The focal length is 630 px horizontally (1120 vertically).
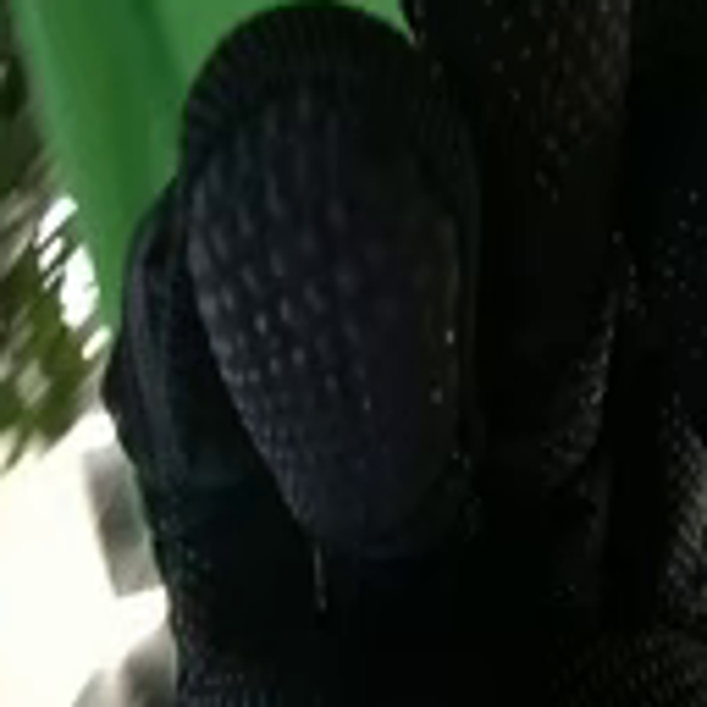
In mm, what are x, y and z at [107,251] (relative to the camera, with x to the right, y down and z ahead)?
(-498, -123, 1384)

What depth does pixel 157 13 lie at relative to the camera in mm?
1353

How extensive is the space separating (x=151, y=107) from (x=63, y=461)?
7.269ft

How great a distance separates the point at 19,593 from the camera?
3063 millimetres

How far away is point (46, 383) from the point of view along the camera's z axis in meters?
2.829

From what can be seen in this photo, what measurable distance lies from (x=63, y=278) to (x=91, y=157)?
1.572m

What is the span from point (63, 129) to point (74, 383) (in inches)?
65.72

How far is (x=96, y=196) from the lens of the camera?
4.477 ft

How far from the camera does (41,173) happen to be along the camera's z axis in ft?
8.877

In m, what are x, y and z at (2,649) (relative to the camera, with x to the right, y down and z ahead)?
(-1.458, 0.695, 2.976)

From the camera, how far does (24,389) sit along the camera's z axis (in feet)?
9.186

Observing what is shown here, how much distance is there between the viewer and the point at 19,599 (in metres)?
3.062

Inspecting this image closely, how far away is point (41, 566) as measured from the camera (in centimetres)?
318.0

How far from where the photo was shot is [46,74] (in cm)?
131.0

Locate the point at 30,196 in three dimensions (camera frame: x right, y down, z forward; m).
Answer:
(-1.265, -0.361, 2.702)
